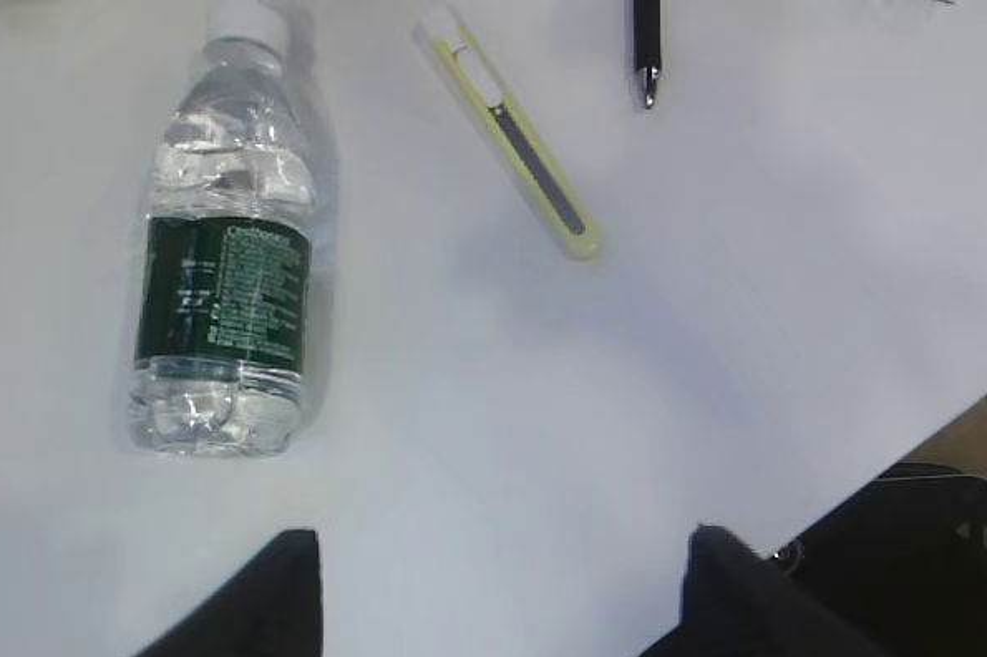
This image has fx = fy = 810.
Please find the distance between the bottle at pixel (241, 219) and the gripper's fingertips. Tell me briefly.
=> I estimate 21.3 centimeters.
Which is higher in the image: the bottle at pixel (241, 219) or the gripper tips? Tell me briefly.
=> The bottle at pixel (241, 219) is higher in the image.
